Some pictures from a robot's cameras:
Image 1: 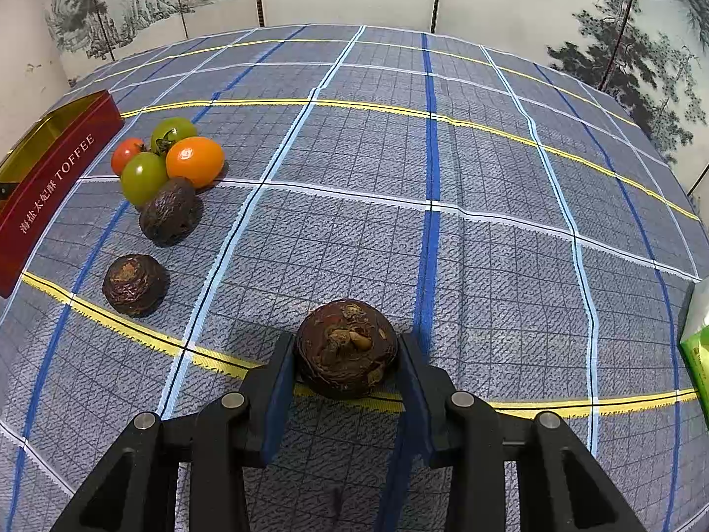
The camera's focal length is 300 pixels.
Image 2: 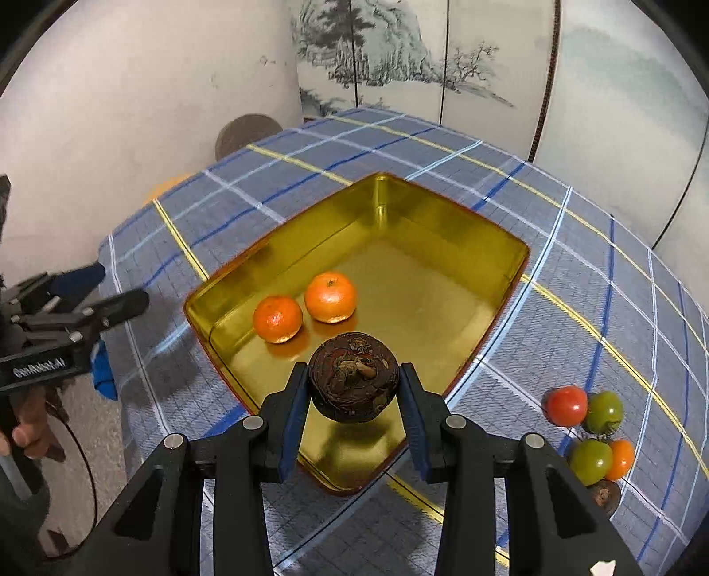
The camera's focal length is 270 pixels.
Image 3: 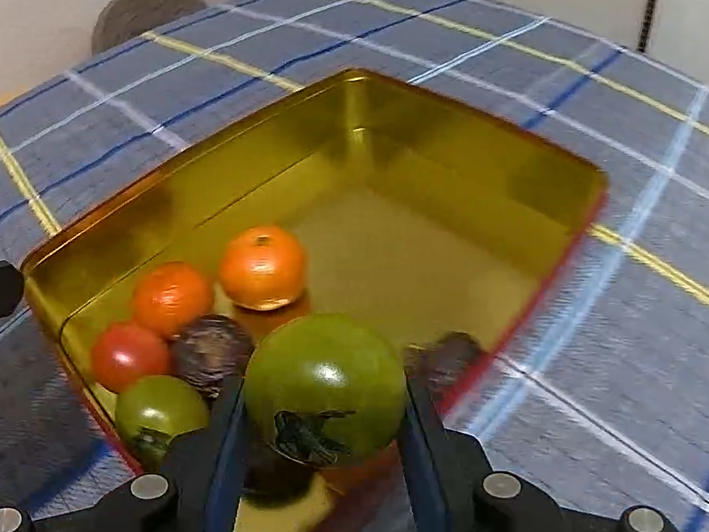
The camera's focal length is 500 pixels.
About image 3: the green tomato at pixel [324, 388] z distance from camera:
4 inches
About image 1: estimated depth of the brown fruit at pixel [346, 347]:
4 inches
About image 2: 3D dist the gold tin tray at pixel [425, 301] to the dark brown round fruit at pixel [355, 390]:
6 inches
